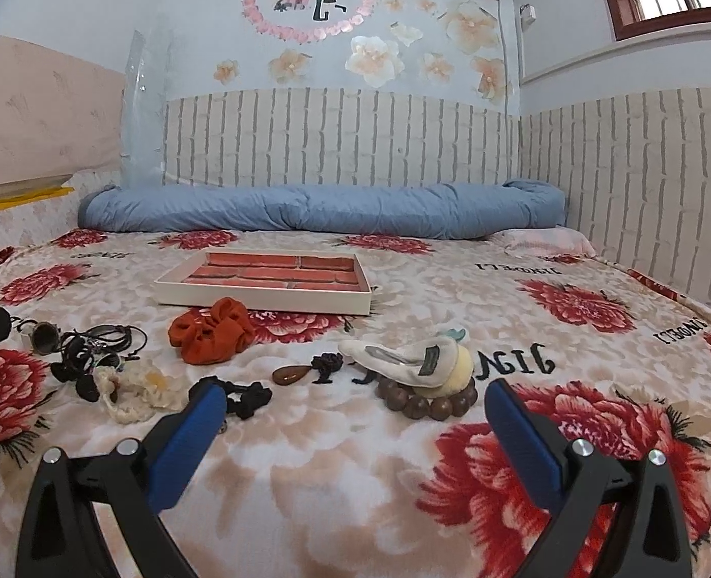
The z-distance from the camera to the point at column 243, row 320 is 12.9 in.
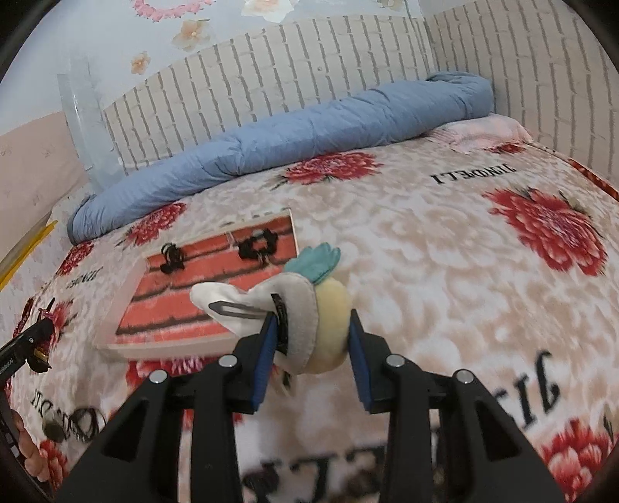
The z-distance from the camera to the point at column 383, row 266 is 11.2 in.
